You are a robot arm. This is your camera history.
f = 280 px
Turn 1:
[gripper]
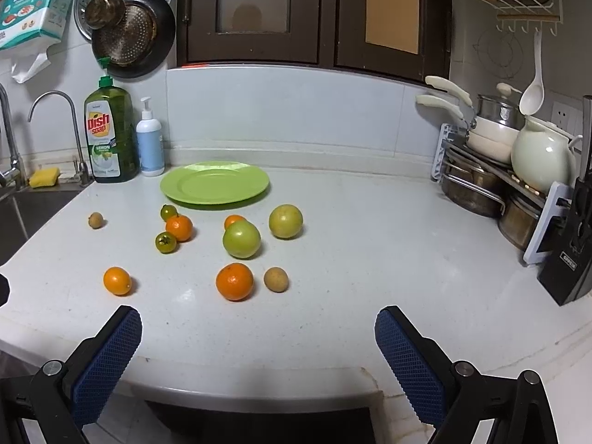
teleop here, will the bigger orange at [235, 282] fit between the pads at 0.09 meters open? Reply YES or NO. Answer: YES.
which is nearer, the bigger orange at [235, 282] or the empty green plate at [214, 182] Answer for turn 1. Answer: The bigger orange.
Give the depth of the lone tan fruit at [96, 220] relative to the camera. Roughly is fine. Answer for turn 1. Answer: Roughly 0.42 meters.
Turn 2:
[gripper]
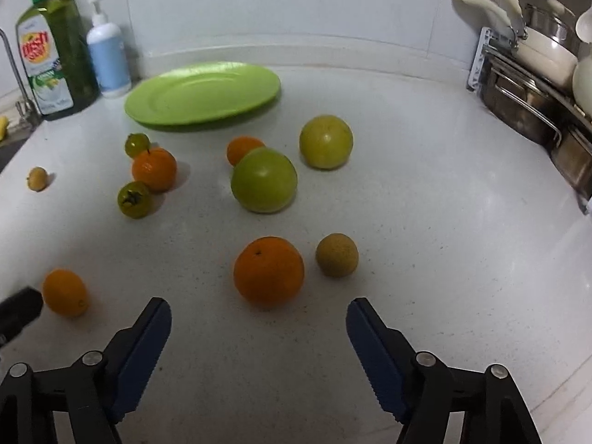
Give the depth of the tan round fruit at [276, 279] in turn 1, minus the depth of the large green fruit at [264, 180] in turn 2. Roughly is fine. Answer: 0.12 meters.
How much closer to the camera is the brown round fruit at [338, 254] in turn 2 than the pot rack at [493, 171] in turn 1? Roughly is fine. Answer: 0.26 meters.
